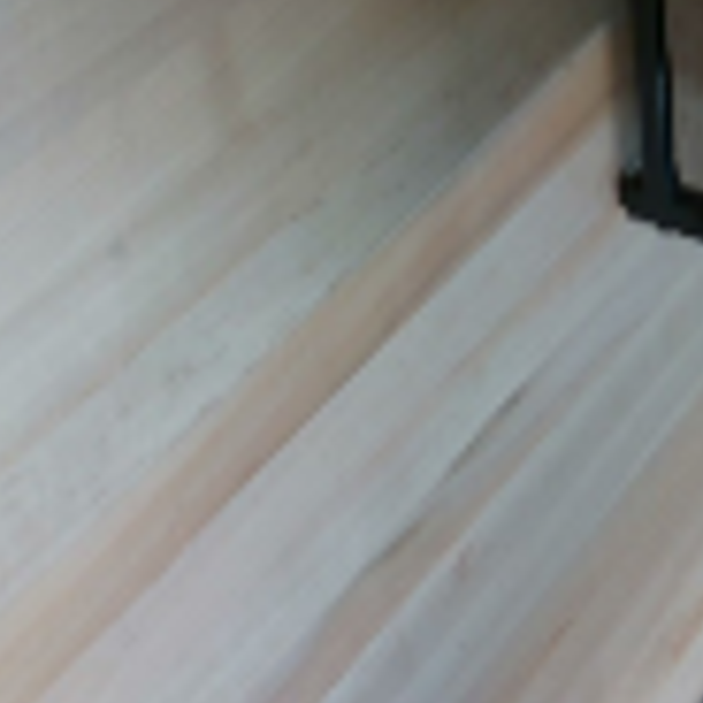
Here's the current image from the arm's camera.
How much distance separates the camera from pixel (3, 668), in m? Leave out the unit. 0.367
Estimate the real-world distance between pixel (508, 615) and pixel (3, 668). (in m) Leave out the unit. 0.296
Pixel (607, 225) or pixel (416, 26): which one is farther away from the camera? pixel (607, 225)
